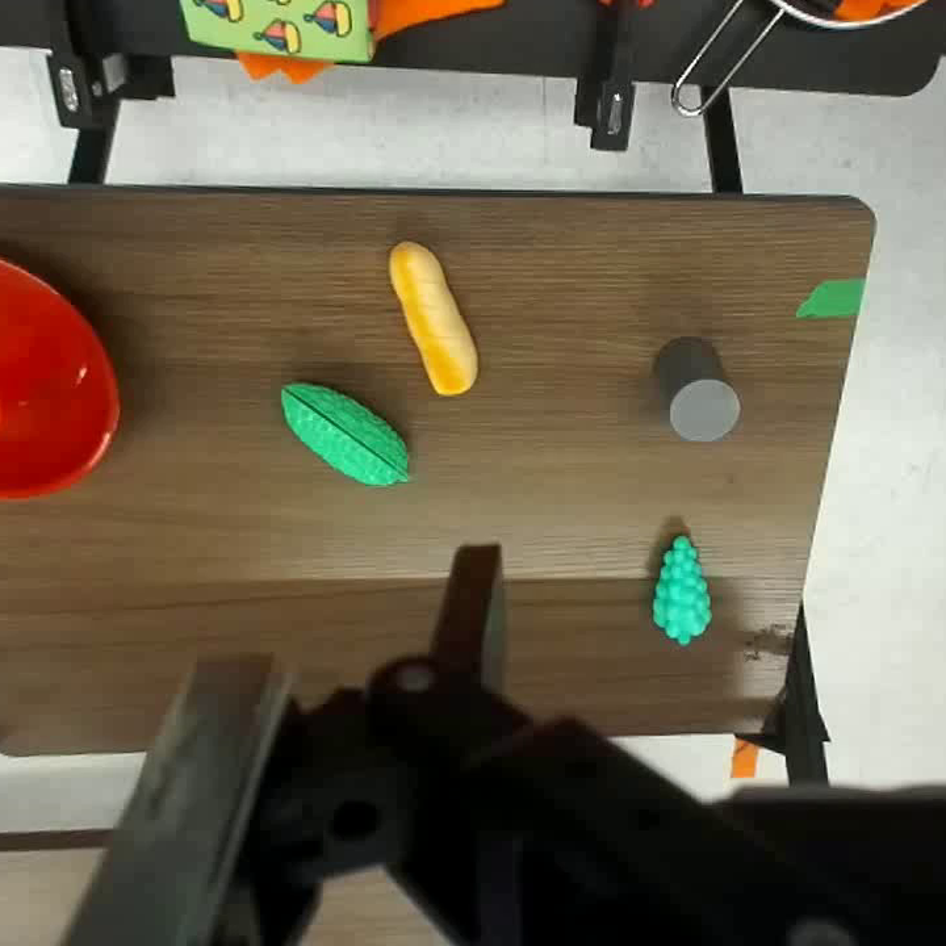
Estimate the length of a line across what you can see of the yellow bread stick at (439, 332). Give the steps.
Real span ≈ 9.9 cm
Edge pixels: (402, 242), (464, 391)
Span in pixels = sqrt((464 - 402)^2 + (391 - 242)^2) = 161 px
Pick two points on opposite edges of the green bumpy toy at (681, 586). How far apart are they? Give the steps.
Real span ≈ 8.2 cm
Edge pixels: (681, 536), (681, 645)
Span in pixels = 645 - 536 = 109 px
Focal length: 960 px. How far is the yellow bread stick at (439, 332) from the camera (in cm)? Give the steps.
Distance from the camera = focal length * real span / span in pixels = 960 * 9.9 / 161 = 59.0 cm
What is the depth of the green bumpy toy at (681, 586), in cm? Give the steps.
Distance from the camera = focal length * real span / span in pixels = 960 * 8.2 / 109 = 72.2 cm
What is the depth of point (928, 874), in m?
0.088
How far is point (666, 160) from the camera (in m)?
1.200
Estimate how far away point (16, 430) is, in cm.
59.4
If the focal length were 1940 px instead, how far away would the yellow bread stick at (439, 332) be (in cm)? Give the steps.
Distance from the camera = focal length * real span / span in pixels = 1940 * 9.9 / 161 = 119.3 cm
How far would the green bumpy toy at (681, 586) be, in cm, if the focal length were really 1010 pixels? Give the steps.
Distance from the camera = focal length * real span / span in pixels = 1010 * 8.2 / 109 = 76.0 cm
